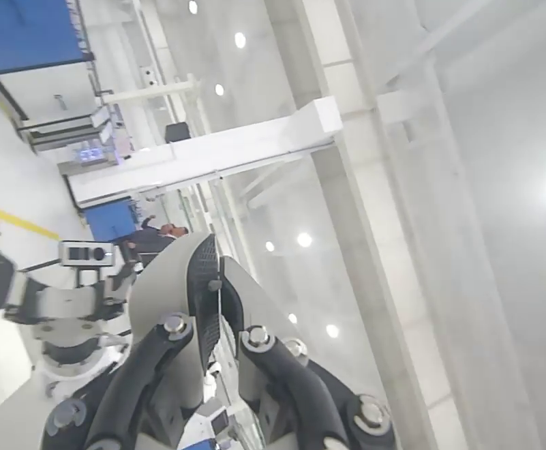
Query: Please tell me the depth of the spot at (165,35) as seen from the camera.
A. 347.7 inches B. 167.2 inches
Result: B
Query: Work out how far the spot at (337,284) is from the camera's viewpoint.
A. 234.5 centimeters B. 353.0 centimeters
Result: B
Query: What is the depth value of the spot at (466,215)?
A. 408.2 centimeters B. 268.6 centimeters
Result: B
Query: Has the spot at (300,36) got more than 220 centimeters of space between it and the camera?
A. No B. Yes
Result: B
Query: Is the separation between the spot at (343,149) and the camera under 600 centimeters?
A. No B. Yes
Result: B
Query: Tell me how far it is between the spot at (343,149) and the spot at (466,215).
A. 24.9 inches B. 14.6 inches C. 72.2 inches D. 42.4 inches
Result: D
